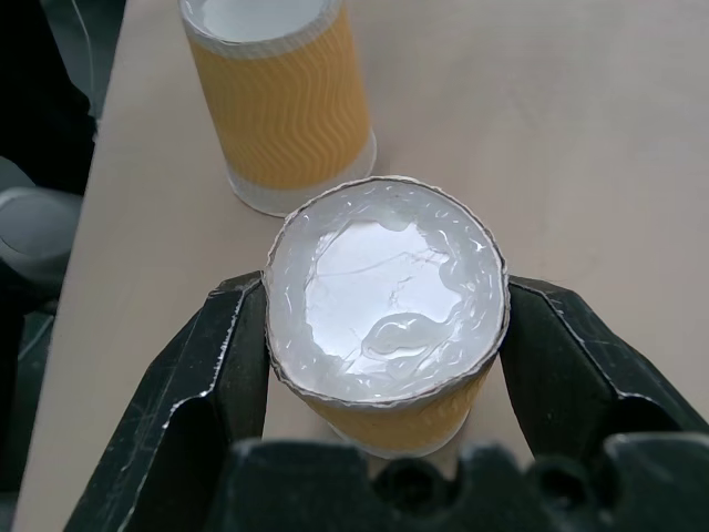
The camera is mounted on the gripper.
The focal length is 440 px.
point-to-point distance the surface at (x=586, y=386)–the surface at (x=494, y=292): 3 centimetres
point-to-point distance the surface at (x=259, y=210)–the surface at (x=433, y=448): 13 centimetres
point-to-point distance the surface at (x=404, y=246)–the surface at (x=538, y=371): 4 centimetres
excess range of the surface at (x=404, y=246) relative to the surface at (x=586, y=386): 3 centimetres
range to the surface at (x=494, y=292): 9 centimetres
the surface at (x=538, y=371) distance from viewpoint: 8 centimetres
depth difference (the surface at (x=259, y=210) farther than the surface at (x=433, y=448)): 7 centimetres
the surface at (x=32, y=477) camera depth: 16 centimetres
